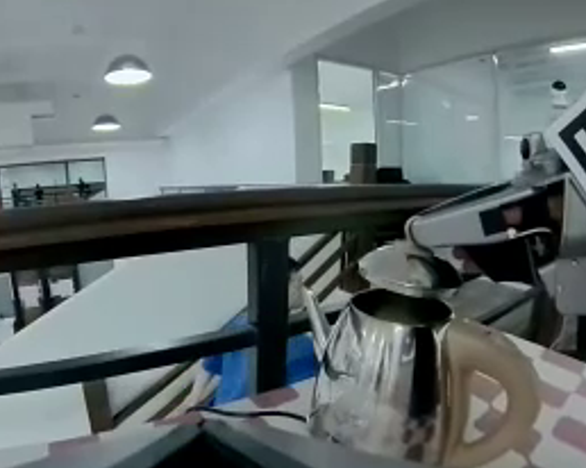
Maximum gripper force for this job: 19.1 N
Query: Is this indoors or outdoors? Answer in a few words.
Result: Indoors, in a bright room
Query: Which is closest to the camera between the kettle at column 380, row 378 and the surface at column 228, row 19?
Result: kettle at column 380, row 378
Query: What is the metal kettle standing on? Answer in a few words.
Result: A checkered tabletop
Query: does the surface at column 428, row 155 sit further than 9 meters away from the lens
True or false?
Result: false
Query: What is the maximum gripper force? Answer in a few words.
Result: 19.1 N
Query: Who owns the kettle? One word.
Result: Unknown
